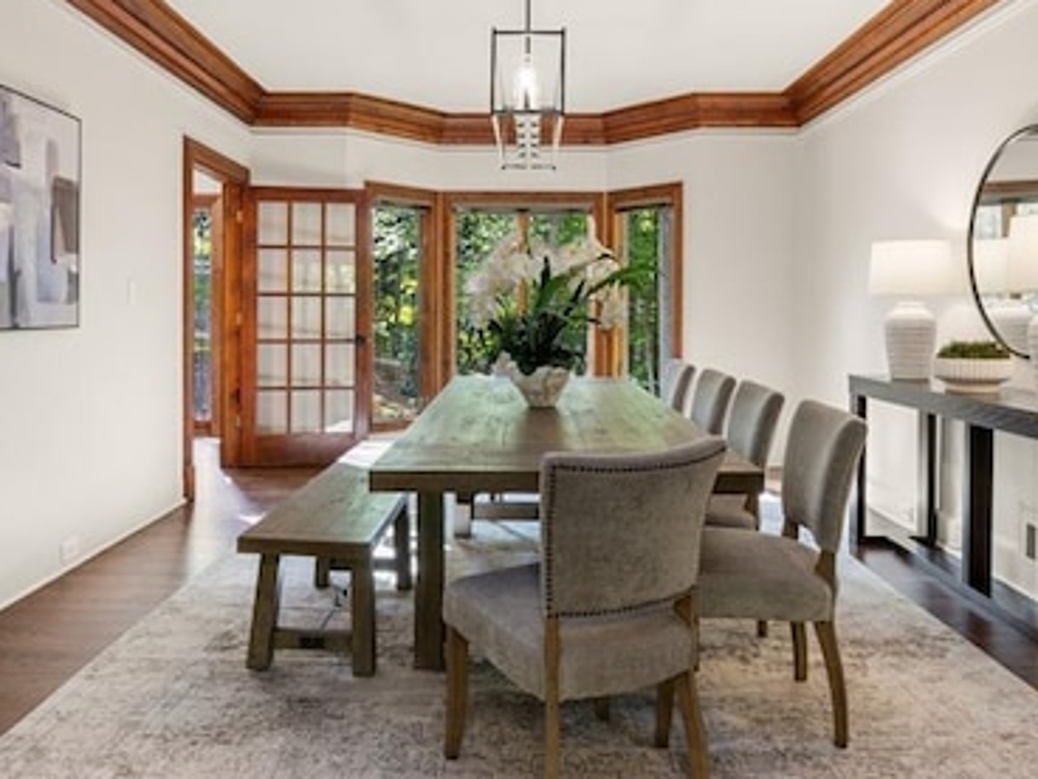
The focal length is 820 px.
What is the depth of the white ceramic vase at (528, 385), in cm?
298.2
